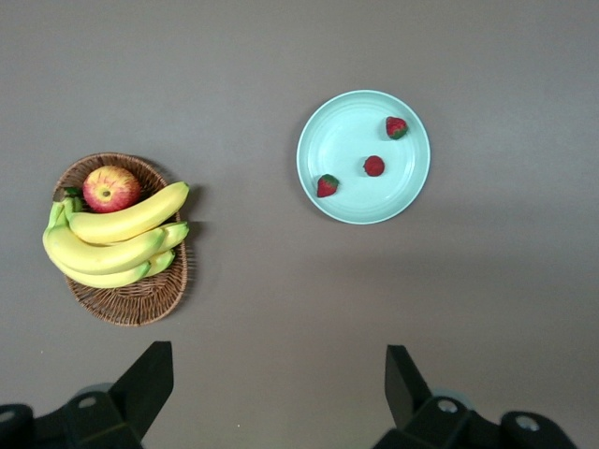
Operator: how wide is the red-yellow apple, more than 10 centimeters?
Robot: no
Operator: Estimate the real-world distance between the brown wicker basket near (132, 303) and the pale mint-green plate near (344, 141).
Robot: About 43.8 centimeters, straight-line.
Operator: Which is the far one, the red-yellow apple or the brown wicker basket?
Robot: The brown wicker basket, by depth.
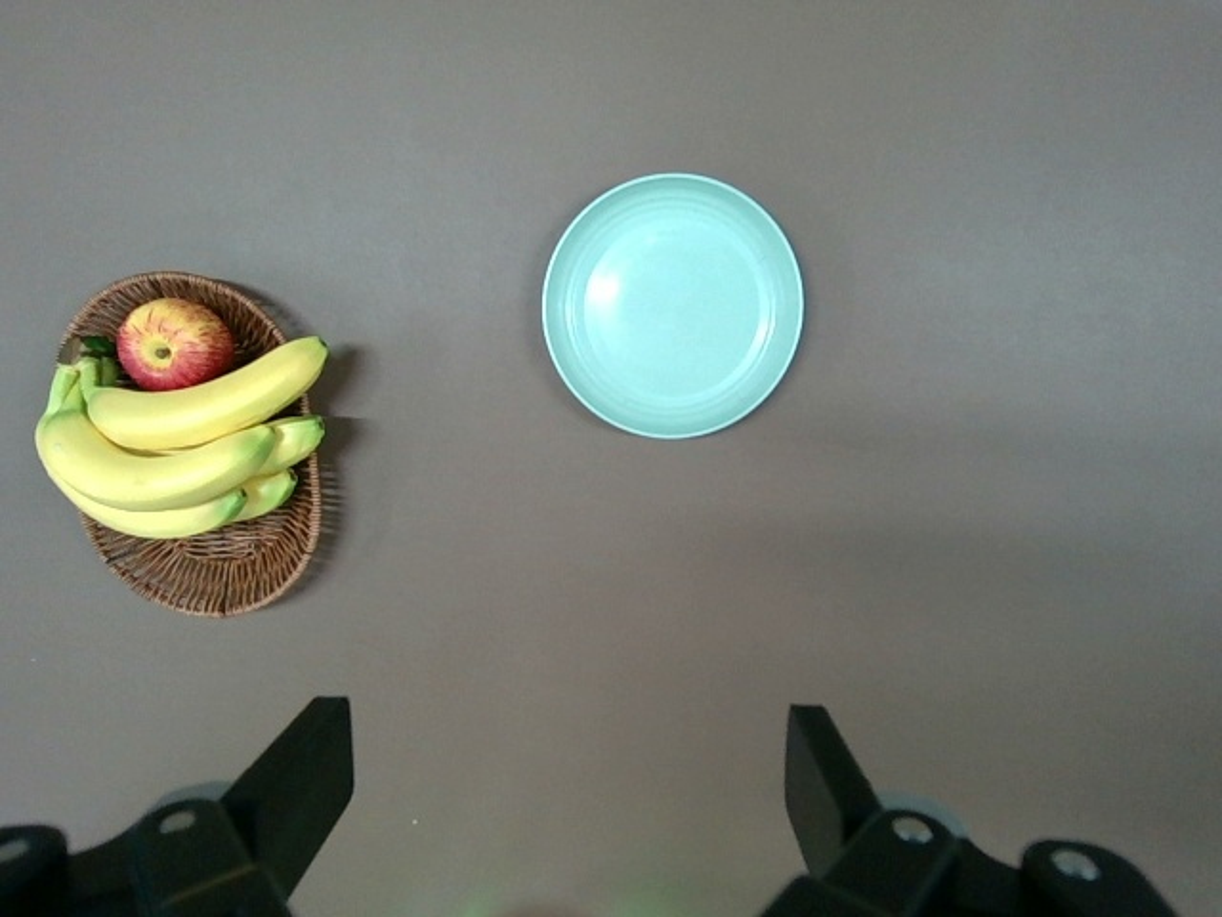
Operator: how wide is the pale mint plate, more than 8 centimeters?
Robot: yes
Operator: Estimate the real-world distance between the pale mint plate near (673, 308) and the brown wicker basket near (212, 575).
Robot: About 44.8 centimeters, straight-line.
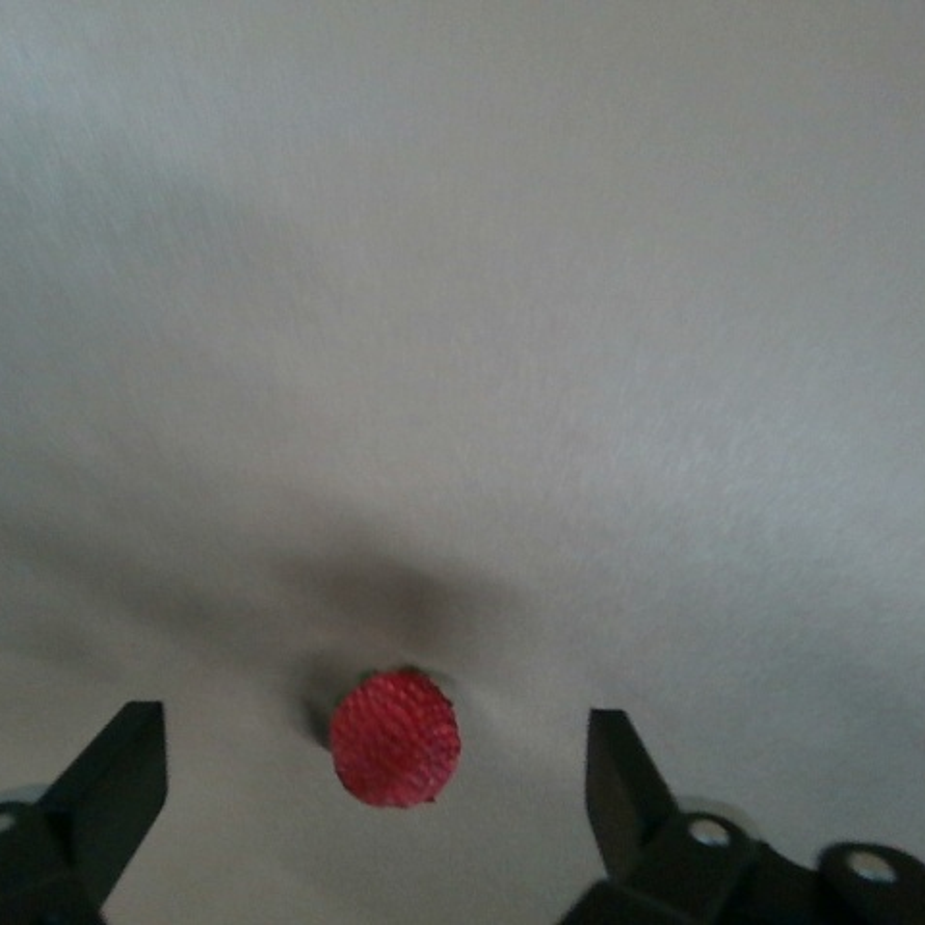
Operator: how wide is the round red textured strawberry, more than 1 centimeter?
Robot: yes
